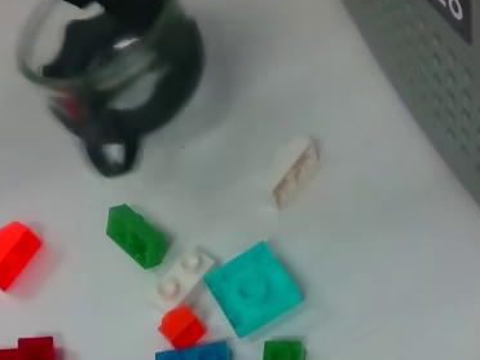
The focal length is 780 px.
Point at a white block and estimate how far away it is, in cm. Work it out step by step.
Pixel: (192, 267)
Edge pixels: (158, 307), (203, 253)
Size in the image = sqrt((203 - 158)^2 + (307 - 253)^2) = 70 px
Actual size: about 3.1 cm
Depth = focal length * actual size / size in the image = 780 * 3.1 / 70 = 34.5 cm
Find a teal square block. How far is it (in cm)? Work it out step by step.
Pixel: (252, 288)
Edge pixels: (222, 308), (285, 269)
Size in the image = sqrt((285 - 222)^2 + (308 - 269)^2) = 74 px
Actual size: about 3.1 cm
Depth = focal length * actual size / size in the image = 780 * 3.1 / 74 = 32.7 cm
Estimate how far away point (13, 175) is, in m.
0.42
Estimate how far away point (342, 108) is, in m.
0.37
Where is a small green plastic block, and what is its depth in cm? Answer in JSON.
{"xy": [283, 358], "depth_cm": 31.4}
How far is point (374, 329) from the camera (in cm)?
31.8
